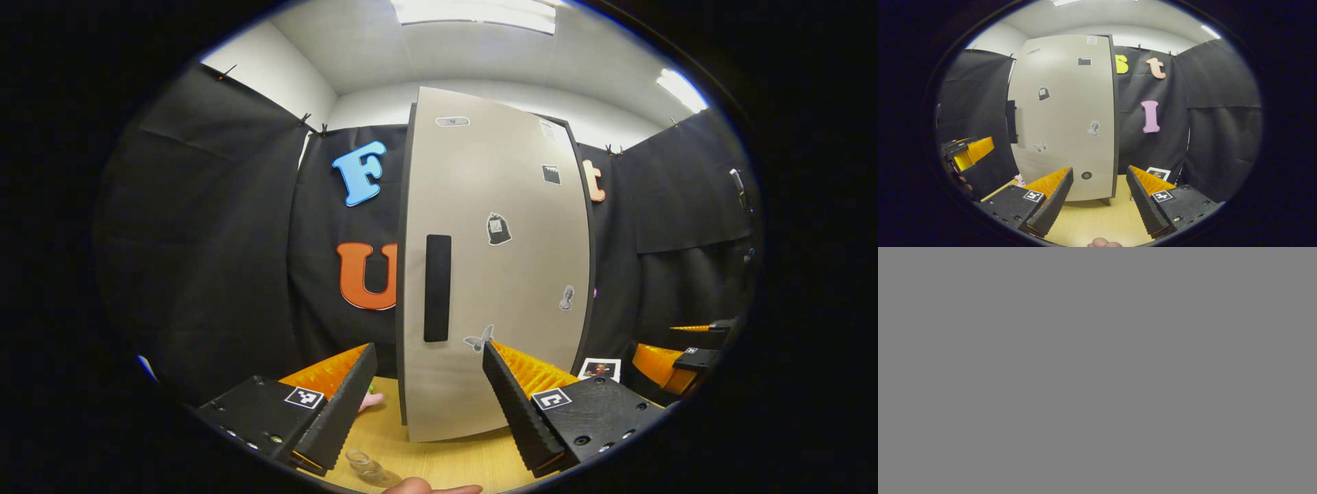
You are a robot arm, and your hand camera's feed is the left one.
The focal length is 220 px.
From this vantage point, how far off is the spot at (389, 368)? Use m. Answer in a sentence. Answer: The range from the camera to the spot at (389, 368) is 0.767 metres.
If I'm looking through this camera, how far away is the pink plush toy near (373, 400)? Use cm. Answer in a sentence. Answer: The pink plush toy near (373, 400) sits 48.2 centimetres from the camera.
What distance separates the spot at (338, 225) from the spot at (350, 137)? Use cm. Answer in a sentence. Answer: The distance separating the spot at (338, 225) and the spot at (350, 137) is roughly 52.9 centimetres.
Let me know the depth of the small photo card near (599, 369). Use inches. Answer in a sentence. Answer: Seen from the camera, the small photo card near (599, 369) lies at a depth of 20.6 inches.
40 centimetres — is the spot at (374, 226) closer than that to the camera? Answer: No.
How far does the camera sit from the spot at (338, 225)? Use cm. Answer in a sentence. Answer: The range from the camera to the spot at (338, 225) is 85.6 centimetres.
